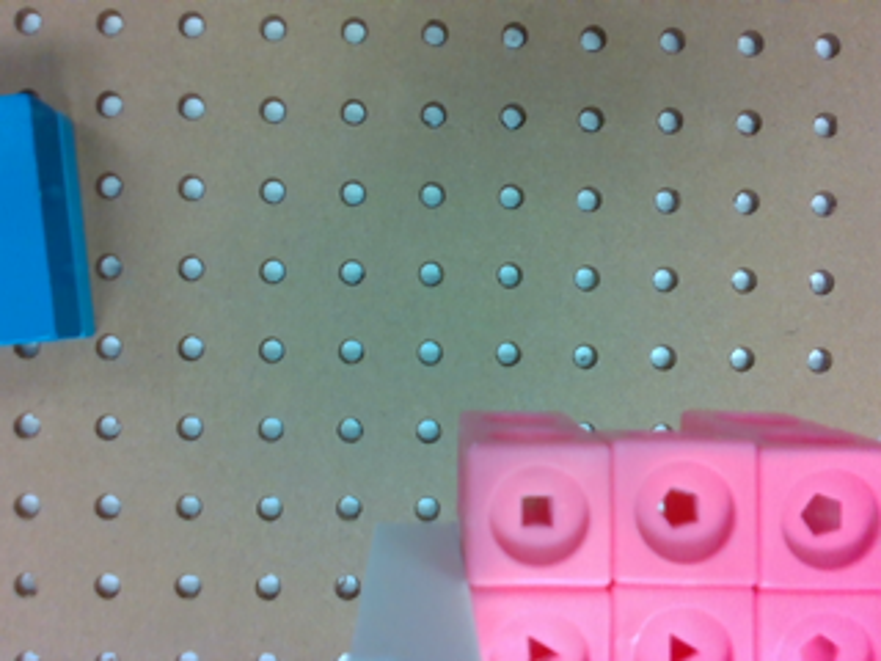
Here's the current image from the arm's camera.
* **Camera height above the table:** 265 mm
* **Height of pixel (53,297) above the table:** 27 mm
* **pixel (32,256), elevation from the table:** 29 mm
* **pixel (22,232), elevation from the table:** 29 mm
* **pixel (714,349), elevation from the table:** 0 mm
